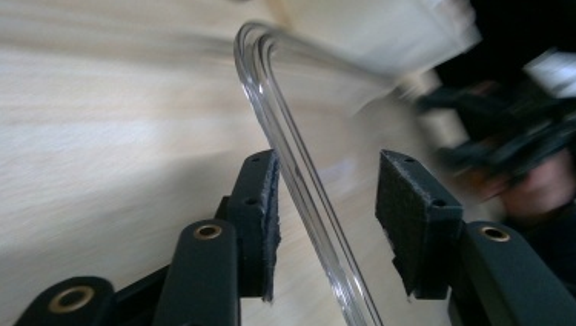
pixel (85,269) distance to camera	81 millimetres.
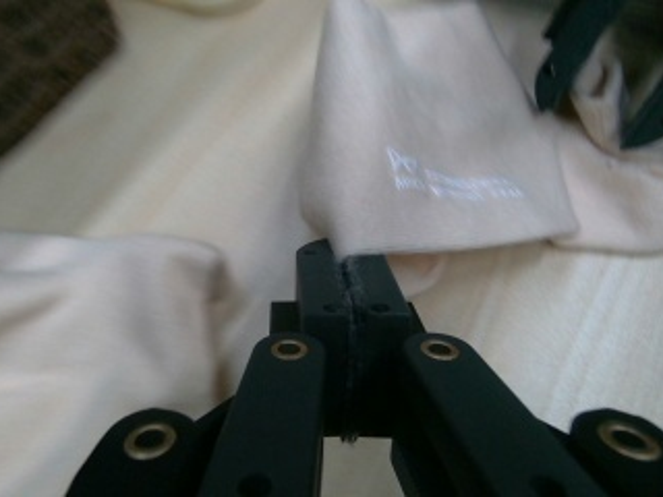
pixel (36,98) distance to camera	157 millimetres.
